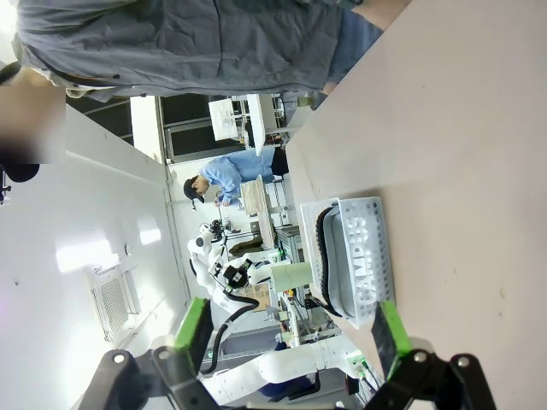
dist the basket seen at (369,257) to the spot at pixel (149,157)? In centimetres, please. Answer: Around 450.3 centimetres.
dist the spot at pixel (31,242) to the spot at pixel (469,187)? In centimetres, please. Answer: Around 228.2 centimetres.
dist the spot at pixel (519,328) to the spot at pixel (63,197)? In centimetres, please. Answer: Around 270.1 centimetres.
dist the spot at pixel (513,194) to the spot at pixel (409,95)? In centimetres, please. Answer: Around 18.0 centimetres.
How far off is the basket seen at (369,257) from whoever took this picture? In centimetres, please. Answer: Around 45.8 centimetres.
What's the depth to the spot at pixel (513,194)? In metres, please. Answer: Around 0.202 metres.
